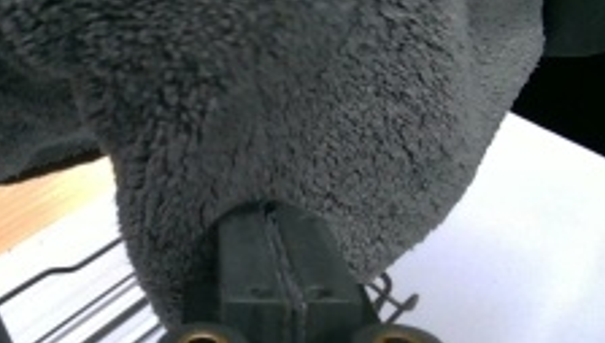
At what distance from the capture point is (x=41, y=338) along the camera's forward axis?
313 millimetres

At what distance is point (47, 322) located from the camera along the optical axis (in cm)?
32.1

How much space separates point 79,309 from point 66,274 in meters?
0.029

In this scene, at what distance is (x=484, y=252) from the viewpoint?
1.381ft

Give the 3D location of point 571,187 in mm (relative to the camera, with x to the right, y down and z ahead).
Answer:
(202, 14, 486)

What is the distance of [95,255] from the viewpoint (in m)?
0.364

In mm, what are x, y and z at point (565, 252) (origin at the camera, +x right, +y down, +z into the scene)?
(178, 57, 433)

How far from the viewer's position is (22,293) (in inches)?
13.13

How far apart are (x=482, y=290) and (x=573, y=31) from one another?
263 millimetres

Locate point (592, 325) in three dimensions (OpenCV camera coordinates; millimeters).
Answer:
(177, 96, 388)

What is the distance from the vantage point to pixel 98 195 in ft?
1.394

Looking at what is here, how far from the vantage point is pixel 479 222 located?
44.3cm

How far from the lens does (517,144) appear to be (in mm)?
519

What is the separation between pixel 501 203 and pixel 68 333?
0.320 meters

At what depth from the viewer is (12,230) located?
388 millimetres
